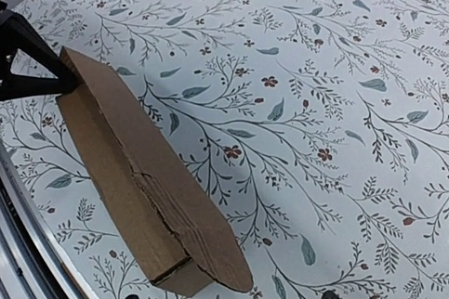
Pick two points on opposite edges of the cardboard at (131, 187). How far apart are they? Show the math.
True span ~ 5.6 cm
Edge pixels: (106, 206), (176, 155)
Span in pixels = sqrt((176 - 106)**2 + (206 - 155)**2) = 87 px
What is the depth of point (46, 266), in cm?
26.9
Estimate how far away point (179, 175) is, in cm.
19.4
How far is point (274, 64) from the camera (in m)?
0.36
